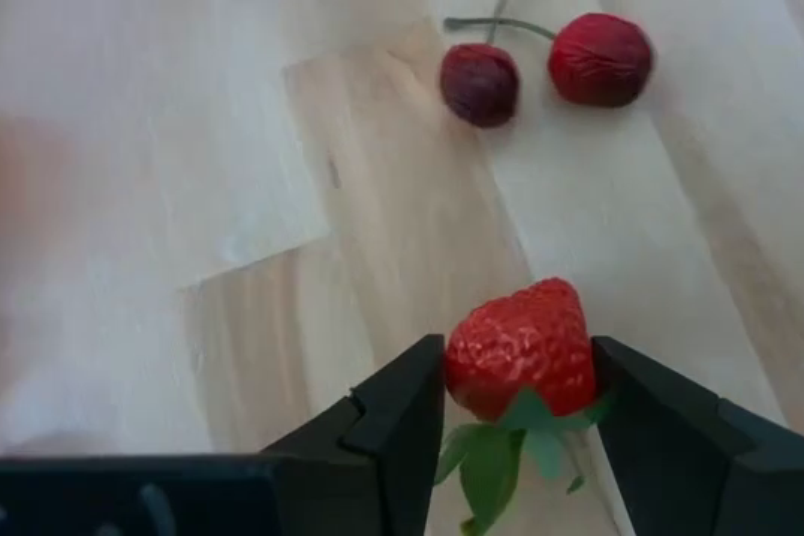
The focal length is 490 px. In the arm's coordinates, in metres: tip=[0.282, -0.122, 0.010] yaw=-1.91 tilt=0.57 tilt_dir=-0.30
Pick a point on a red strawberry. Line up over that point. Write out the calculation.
Red strawberry: at (518, 349)
Where the gripper would land: (519, 355)
Offset right in the picture ≈ -0.001 m
Offset up in the picture ≈ 0.001 m
Picture right, in the arm's axes = (cos(yaw), sin(yaw)) = (cos(-1.91), sin(-1.91)) = (-0.333, -0.943)
Picture up, in the arm's axes = (-sin(yaw), cos(yaw)) = (0.943, -0.333)
Move = offset right × picture right + offset up × picture up = -0.001 × (-0.333, -0.943) + 0.001 × (0.943, -0.333) = (0.001, 0.001) m
Goal = tip + move = (0.282, -0.122) + (0.001, 0.001) = (0.283, -0.121) m
Length of the move = √(0.001² + 0.001²) = 0.001 m
Already lined up (within 0.02 m)? 0.001 < 0.02, so yes
